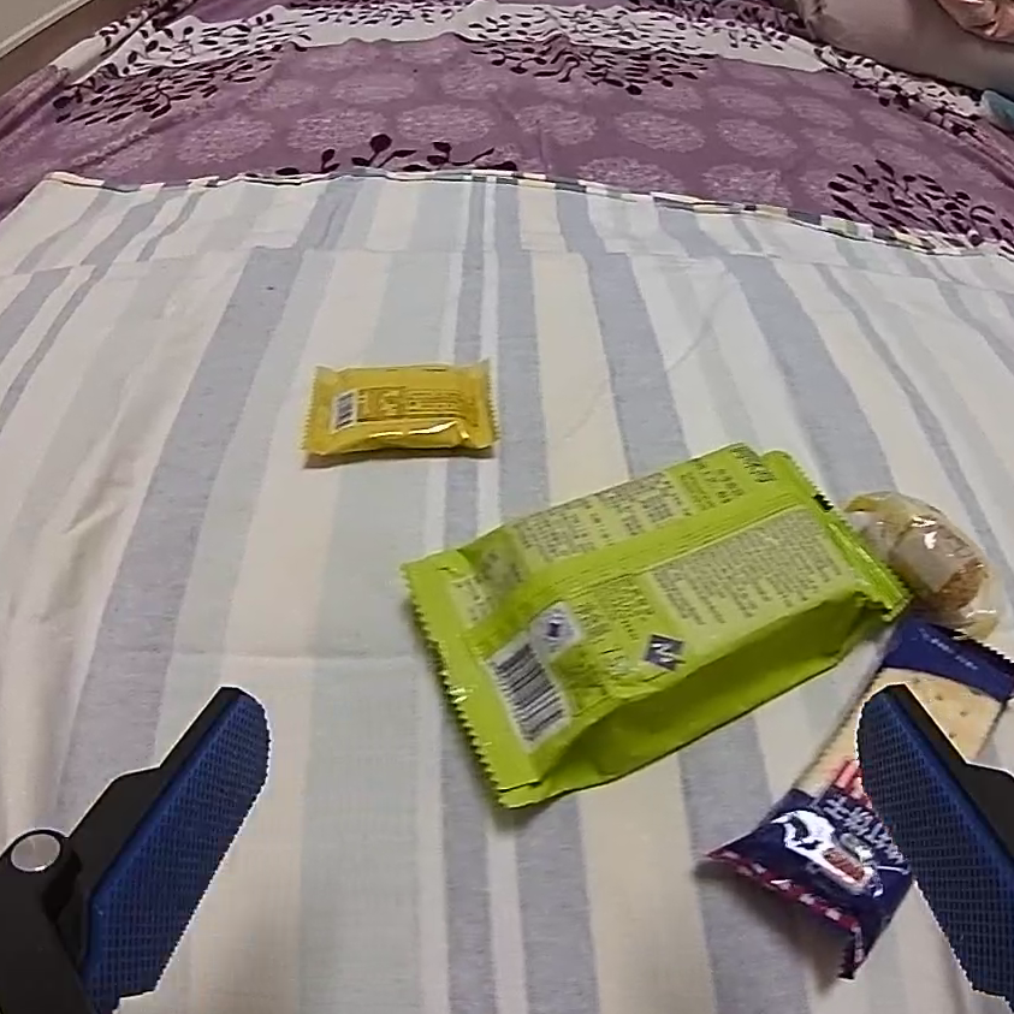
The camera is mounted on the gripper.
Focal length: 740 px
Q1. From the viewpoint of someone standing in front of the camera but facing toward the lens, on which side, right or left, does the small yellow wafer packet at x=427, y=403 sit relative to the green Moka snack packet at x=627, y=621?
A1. Right.

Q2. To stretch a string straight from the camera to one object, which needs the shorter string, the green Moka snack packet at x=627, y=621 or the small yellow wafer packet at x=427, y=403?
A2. The green Moka snack packet.

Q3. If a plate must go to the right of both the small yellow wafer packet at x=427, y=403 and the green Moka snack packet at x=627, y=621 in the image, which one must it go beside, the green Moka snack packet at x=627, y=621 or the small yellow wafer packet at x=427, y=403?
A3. The green Moka snack packet.

